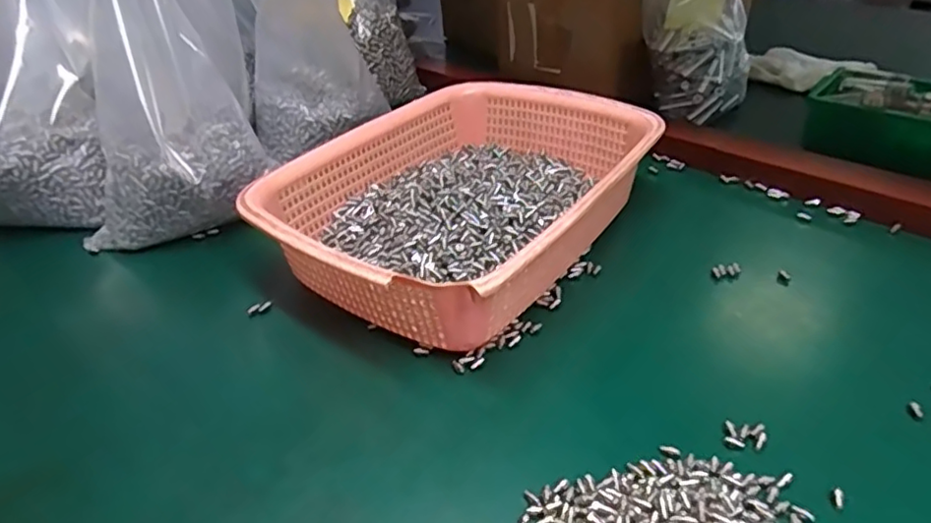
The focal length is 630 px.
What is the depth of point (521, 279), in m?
0.441
